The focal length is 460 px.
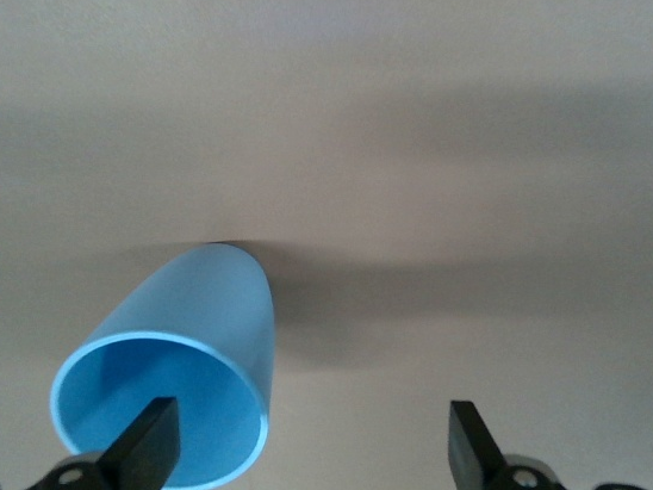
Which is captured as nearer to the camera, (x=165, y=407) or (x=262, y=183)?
(x=165, y=407)

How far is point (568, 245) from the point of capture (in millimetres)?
244

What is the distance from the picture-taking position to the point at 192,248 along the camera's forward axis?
0.254 meters

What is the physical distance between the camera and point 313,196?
0.240m

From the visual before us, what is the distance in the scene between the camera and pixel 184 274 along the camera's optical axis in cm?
20.3

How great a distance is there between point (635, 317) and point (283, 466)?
0.247m

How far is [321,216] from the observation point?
24.5cm

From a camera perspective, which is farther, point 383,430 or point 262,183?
point 383,430

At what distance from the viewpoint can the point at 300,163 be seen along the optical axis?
234 mm

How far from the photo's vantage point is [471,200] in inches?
9.32

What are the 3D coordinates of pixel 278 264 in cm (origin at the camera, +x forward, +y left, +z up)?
(25.7, 2.6, -1.1)

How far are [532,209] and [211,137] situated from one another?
0.552ft

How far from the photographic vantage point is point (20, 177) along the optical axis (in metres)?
0.244

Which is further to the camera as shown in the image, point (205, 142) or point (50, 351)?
point (50, 351)

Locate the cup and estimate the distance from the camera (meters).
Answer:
(173, 366), 0.233 meters

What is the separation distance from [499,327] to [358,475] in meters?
0.149

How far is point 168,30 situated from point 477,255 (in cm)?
19.0

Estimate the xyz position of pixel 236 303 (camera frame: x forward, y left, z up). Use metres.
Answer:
(0.195, 0.037, -0.024)
